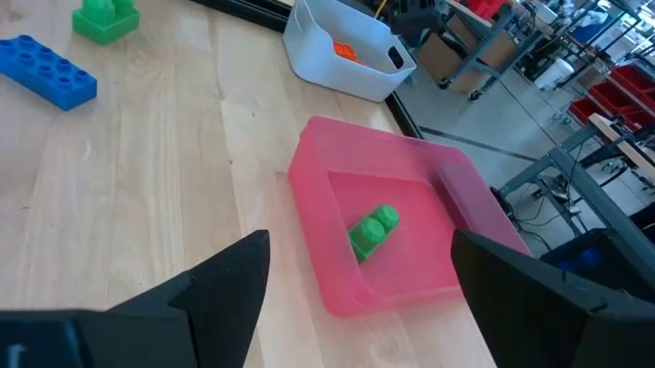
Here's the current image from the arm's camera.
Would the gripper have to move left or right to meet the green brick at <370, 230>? Right
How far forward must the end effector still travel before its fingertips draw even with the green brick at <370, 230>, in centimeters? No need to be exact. 17 centimeters
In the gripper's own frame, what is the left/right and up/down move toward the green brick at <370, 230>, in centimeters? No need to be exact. Right by 3 centimeters, then down by 9 centimeters
